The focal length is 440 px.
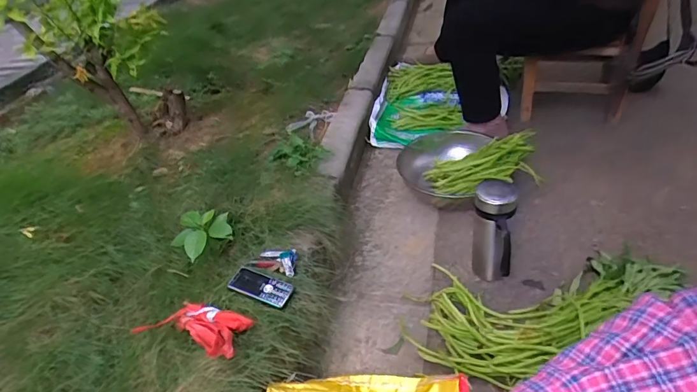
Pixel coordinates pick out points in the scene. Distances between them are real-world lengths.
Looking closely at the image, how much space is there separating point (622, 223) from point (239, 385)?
3.102ft

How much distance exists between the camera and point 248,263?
949 mm

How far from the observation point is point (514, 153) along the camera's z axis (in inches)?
44.97

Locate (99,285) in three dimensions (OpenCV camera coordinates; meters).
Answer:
(-0.568, 0.204, 1.007)

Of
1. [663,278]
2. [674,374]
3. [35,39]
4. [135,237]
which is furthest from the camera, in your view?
[35,39]

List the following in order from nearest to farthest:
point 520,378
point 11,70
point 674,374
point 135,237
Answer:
point 674,374 → point 520,378 → point 135,237 → point 11,70

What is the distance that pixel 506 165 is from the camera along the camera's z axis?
44.94 inches

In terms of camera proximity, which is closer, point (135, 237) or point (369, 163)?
point (135, 237)

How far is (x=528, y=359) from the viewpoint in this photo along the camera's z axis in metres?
0.80

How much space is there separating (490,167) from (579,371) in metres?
0.93

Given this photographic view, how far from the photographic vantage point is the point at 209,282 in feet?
3.06

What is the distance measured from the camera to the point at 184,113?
5.419 feet

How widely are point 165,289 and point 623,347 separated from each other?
904mm

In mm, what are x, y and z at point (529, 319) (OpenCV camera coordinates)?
(349, 240, 855)

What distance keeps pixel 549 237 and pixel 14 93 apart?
2223mm

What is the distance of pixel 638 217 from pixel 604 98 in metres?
0.48

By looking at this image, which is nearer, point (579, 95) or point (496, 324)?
point (496, 324)

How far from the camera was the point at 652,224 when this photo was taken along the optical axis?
1038 mm

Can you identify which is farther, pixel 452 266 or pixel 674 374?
pixel 452 266

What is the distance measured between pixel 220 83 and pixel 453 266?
1439 millimetres

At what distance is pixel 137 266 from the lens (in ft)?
3.40

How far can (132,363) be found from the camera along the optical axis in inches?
32.19

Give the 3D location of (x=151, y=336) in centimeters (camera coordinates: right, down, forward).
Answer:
(-38.6, 27.6, 86.5)
